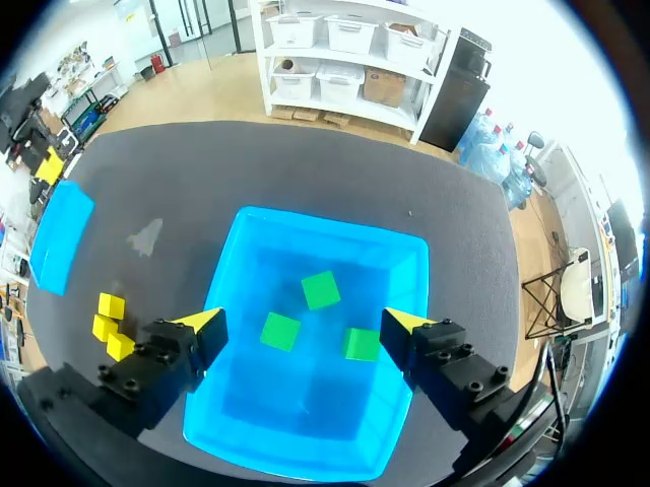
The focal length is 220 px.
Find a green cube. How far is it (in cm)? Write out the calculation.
Location: (321, 291)
Opposite edges: (304, 296), (335, 285)
Size in the image = √((335 - 304)² + (296 - 285)²) = 33 px
Physical size ≈ 2.9 cm
Depth = focal length × physical size / size in the image = 220 × 2.9 / 33 = 19.3 cm
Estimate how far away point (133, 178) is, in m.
0.299
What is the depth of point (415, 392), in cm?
6.7
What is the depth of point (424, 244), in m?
0.168
